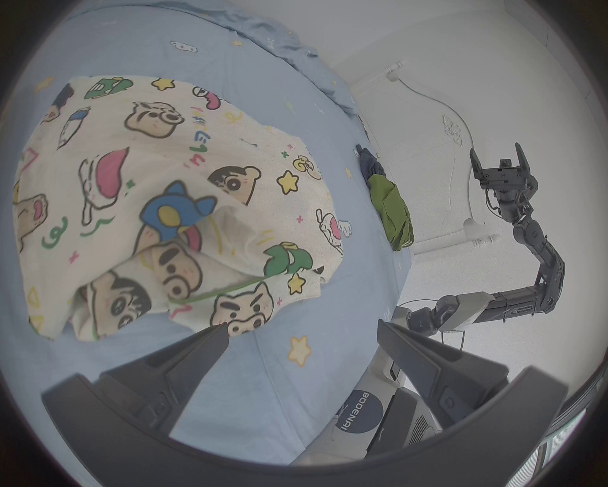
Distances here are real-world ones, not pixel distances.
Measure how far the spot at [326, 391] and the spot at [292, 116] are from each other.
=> 48.1 cm
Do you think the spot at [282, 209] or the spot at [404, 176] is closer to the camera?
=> the spot at [282, 209]
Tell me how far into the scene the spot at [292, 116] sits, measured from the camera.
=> 29.1 cm
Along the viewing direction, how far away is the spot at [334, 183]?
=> 34.1 cm
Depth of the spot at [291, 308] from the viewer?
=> 17.3 cm
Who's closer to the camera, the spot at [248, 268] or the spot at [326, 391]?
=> the spot at [248, 268]
